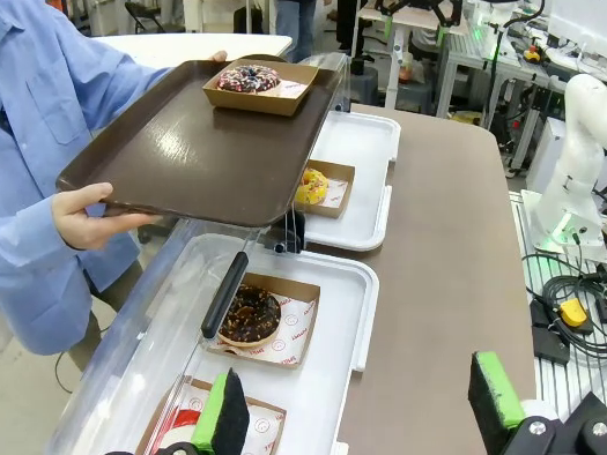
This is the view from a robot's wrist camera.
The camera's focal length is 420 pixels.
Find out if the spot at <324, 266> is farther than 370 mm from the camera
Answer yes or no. yes
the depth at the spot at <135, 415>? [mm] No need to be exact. 441
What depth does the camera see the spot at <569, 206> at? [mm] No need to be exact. 1088
